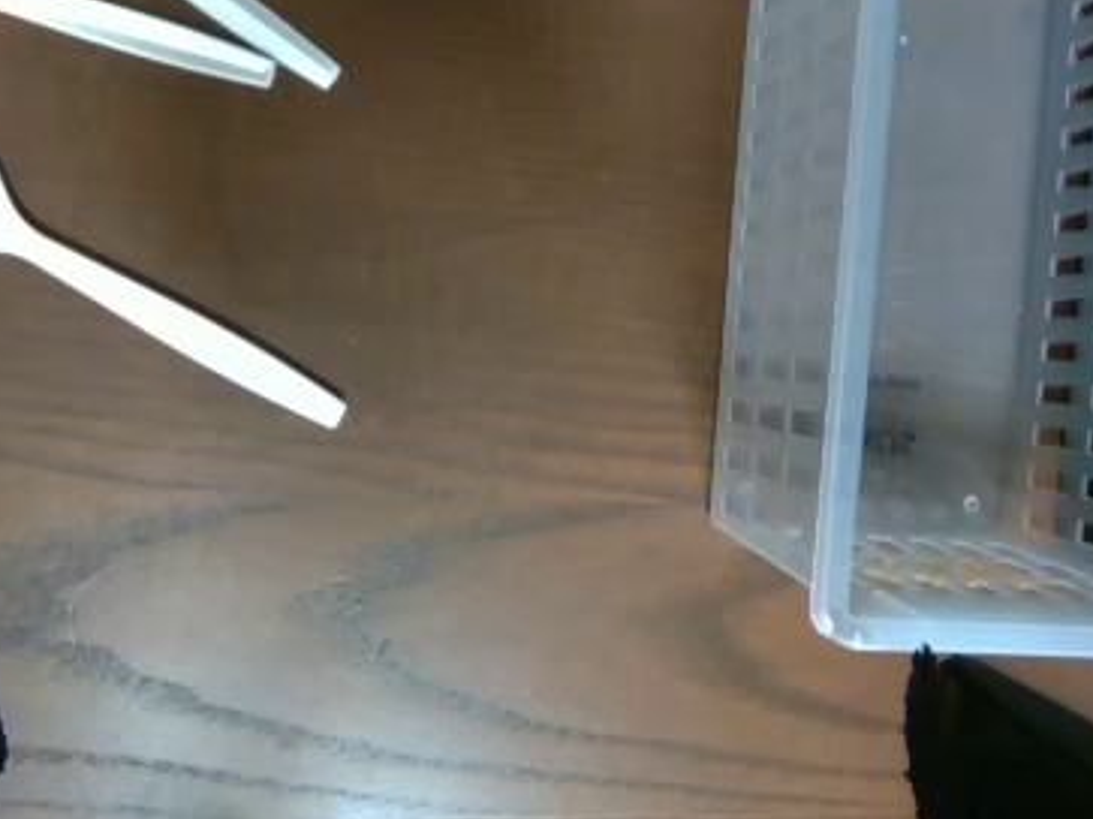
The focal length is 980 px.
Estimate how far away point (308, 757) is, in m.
0.285
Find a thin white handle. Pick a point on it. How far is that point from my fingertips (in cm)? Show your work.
Where the fingertips would meet: pixel (432, 709), depth ≈ 9.5 cm
Thin white handle: pixel (155, 314), depth ≈ 27.5 cm
Forward = object depth − fingertip depth = 27.5 − 9.5 = 18.0 cm
Right of the fingertips ≈ -8.0 cm
Down from the fingertips ≈ -4.7 cm
Distance = √(forward² + right² + down²) = √(18.0² + (-8.0)² + (-4.7)²) = 20.3 cm
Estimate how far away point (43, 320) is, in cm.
27.0
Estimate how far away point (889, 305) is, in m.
0.310
